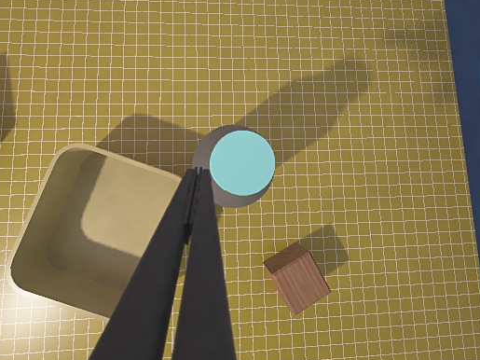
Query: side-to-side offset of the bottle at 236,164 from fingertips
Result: right: 12 mm
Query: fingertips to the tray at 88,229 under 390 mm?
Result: yes
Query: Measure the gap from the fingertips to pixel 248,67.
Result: approximately 190 mm
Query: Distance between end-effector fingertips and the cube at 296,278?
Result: approximately 160 mm
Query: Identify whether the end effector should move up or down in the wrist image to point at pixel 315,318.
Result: down
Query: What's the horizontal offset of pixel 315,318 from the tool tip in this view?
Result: right: 80 mm
